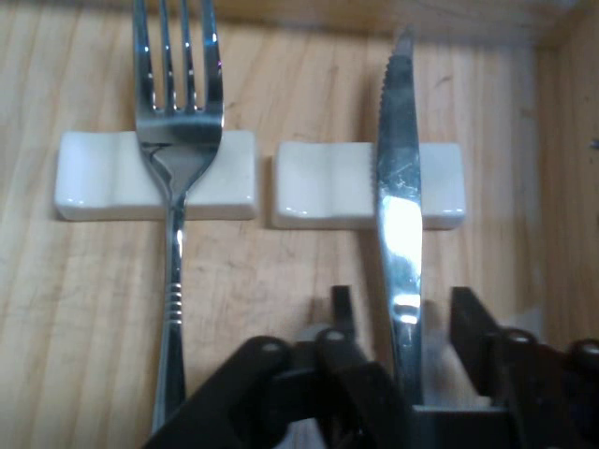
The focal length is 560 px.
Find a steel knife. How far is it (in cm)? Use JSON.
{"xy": [400, 186], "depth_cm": 21.5}
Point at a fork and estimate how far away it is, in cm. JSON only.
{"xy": [178, 140], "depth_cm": 20.8}
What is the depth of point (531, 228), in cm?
23.2
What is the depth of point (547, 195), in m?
0.23
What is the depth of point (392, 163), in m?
0.22
